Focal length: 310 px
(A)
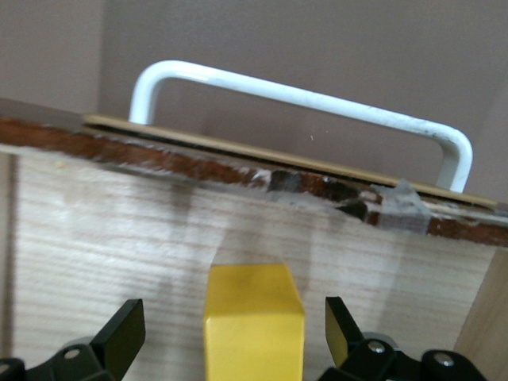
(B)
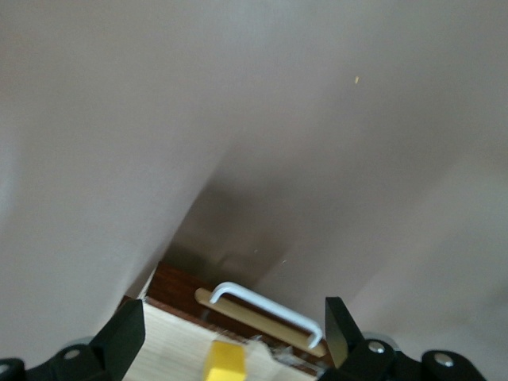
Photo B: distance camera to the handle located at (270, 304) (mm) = 408
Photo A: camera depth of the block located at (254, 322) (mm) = 140
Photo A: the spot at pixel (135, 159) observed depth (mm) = 102
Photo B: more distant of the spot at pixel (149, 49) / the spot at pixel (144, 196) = spot at pixel (144, 196)
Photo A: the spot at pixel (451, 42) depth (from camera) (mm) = 267
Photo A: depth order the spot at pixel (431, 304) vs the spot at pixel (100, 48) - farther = spot at pixel (100, 48)
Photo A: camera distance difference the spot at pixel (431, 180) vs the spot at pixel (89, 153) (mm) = 209
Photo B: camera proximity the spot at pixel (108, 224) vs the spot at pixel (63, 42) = spot at pixel (63, 42)
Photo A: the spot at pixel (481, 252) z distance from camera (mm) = 197
